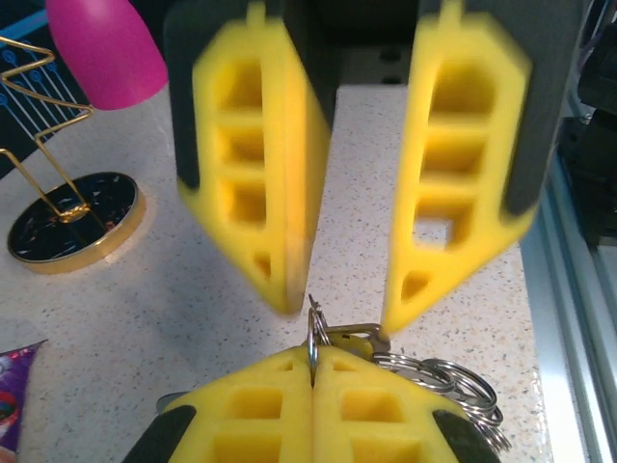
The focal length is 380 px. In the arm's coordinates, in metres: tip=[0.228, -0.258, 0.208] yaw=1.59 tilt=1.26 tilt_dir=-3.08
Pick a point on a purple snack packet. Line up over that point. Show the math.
Purple snack packet: at (15, 362)
Where the gripper would land: below the picture
Error right in the picture ≈ -0.278 m
Error up in the picture ≈ 0.098 m
Picture right, in the arm's axes = (cos(yaw), sin(yaw)) = (cos(1.59), sin(1.59)) = (-0.019, 1.000)
Picture up, in the arm's axes = (-sin(yaw), cos(yaw)) = (-1.000, -0.019)
Move = error right × picture right + error up × picture up = -0.278 × (-0.019, 1.000) + 0.098 × (-1.000, -0.019) = (-0.093, -0.280) m
Target = tip + move = (0.228, -0.258) + (-0.093, -0.280) = (0.135, -0.538) m
Distance to move = √((-0.093)² + (-0.280)²) = 0.295 m
Lined up before moving (within 0.02 m)? 0.295 ≥ 0.02, so no
